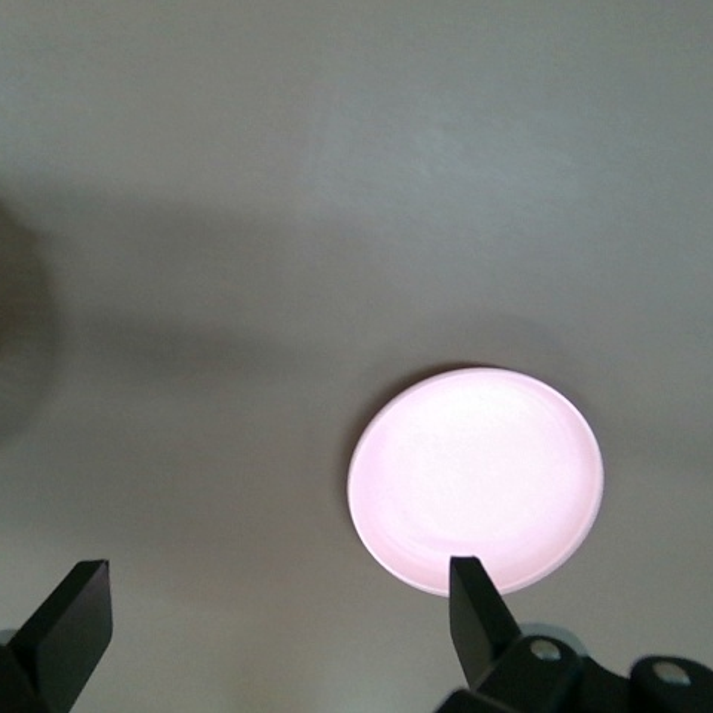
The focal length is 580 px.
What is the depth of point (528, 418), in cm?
44.9
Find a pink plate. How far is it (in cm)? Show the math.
Pixel: (479, 464)
Edges: (347, 487), (601, 475)
Apparent size = √((601 - 347)² + (487 - 475)²) = 254 px
Actual size ≈ 19.9 cm
Depth = focal length · actual size / apparent size = 580 · 19.9 / 254 = 45.4 cm
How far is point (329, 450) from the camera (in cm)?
46.7
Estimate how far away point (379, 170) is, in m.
0.407
